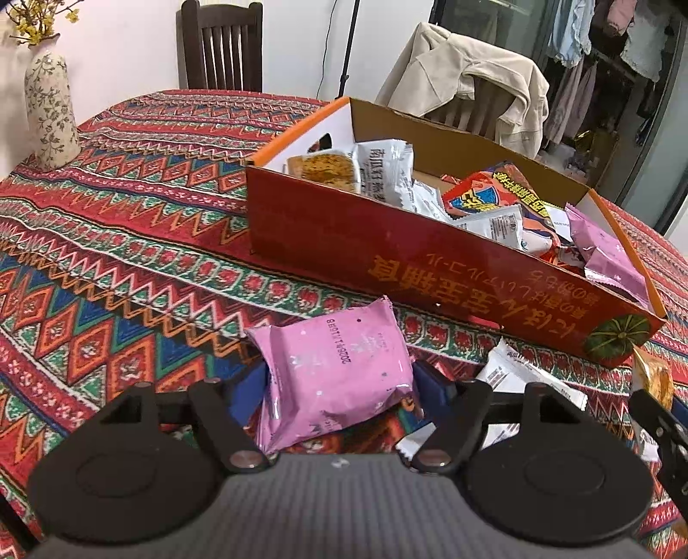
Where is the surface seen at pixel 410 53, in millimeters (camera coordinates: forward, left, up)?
(842, -230, 770)

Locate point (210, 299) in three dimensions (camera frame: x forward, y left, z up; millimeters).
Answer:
(193, 83, -8)

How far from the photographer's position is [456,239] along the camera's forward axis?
167 mm

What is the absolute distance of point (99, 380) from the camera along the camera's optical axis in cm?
13.9

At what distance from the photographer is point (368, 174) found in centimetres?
18.7

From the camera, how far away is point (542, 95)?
2.561 feet

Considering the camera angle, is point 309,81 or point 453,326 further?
point 309,81

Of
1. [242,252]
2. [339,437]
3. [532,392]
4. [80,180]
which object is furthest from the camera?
[80,180]

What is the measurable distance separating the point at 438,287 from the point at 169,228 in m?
0.210

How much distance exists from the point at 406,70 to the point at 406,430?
107.2 centimetres

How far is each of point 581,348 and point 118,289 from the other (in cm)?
34.2

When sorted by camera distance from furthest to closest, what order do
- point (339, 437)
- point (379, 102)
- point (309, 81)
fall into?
point (309, 81)
point (379, 102)
point (339, 437)

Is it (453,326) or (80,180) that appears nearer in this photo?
(453,326)

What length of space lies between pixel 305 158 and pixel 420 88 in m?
0.912

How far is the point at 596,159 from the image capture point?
8.548 ft

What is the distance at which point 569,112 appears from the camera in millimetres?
2061

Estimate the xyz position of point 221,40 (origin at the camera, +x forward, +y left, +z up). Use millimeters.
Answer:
(659, 336, 690)

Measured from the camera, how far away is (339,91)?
4.949 feet

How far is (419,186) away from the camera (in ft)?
0.914

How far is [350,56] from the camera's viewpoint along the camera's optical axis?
4.479ft

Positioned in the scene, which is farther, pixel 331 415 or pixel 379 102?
pixel 379 102

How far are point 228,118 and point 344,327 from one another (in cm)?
41.9

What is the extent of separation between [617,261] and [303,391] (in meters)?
0.224
